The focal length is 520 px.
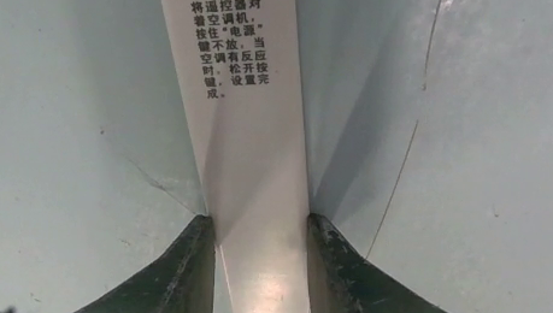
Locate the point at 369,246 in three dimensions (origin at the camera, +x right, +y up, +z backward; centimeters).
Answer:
(2.7, -2.6, -15.3)

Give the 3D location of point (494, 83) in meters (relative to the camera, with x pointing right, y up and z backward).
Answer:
(0.050, 0.017, -0.120)

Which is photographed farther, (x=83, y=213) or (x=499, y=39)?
(x=83, y=213)

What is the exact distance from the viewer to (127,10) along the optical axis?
4.65 inches

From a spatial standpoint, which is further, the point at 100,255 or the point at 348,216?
the point at 100,255

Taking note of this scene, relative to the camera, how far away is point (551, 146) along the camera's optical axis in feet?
0.418

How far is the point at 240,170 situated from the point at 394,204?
4.4 centimetres

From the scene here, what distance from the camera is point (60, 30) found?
0.123 m

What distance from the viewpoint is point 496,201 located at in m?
0.139

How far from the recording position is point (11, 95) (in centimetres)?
13.5

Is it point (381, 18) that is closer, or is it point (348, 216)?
point (381, 18)

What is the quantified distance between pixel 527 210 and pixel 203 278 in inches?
3.65

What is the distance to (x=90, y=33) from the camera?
122mm

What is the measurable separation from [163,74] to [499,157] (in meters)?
0.086

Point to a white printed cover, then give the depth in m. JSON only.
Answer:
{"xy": [243, 114], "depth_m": 0.125}

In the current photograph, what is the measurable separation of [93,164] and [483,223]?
0.110 m

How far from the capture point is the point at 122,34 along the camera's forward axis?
4.78 inches

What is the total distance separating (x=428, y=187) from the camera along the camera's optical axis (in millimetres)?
138
